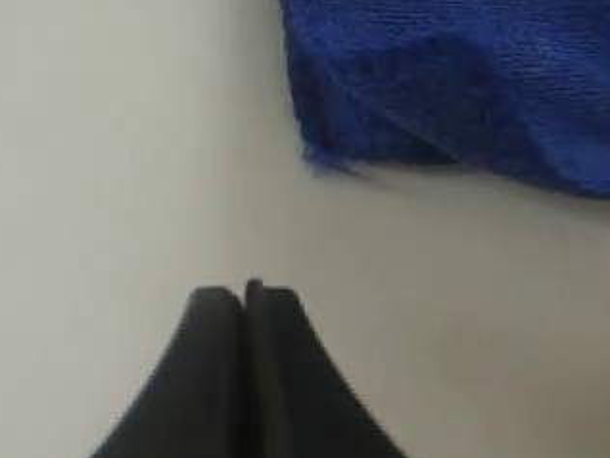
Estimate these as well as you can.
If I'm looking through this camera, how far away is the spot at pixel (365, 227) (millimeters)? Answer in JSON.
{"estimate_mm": 199}
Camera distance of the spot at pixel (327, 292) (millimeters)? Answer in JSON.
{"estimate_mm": 197}
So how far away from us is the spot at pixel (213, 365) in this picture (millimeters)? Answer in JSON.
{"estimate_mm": 96}
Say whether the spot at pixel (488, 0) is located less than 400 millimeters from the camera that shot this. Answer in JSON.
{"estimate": true}
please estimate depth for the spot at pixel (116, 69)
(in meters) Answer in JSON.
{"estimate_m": 0.187}
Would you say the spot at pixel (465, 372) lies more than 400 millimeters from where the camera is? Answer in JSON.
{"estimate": false}
